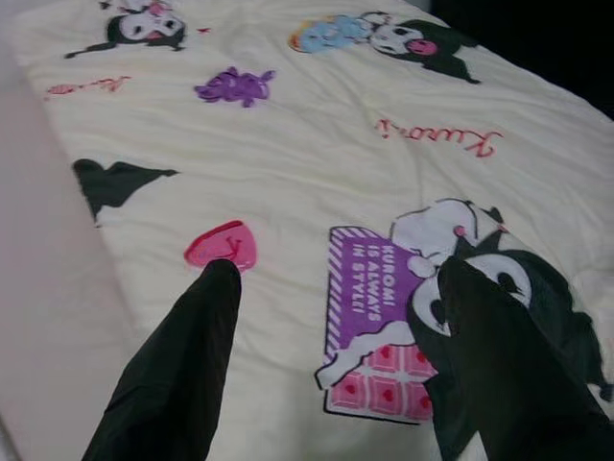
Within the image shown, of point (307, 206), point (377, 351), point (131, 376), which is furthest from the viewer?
point (307, 206)

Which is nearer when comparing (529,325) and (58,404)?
(529,325)

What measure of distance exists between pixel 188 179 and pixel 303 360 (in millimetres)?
258

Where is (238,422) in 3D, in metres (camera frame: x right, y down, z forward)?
(-0.053, 0.140, 0.285)

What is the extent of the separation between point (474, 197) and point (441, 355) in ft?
0.542

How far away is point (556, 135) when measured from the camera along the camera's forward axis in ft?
1.471

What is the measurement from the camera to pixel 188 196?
0.438 m

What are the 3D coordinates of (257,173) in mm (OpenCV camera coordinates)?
(-61, -65, 447)

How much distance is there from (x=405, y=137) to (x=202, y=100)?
28.2 cm

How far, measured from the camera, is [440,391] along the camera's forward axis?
1.006 feet

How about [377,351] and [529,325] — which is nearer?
[529,325]

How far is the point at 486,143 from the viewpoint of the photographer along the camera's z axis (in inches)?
17.34

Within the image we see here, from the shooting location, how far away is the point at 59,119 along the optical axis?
1.880 ft

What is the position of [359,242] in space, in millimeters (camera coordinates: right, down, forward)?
(45, 11, 371)

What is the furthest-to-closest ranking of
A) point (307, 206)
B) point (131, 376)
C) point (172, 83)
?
point (172, 83)
point (307, 206)
point (131, 376)

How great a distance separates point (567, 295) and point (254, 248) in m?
0.283

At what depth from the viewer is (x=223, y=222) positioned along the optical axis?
409 mm

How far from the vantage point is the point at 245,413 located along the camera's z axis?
28.8 centimetres

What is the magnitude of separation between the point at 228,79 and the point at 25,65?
1.324ft

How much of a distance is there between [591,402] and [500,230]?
1.071 ft

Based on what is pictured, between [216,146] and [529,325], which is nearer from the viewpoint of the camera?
[529,325]

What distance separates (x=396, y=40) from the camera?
1.916 ft

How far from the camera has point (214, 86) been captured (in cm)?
55.3
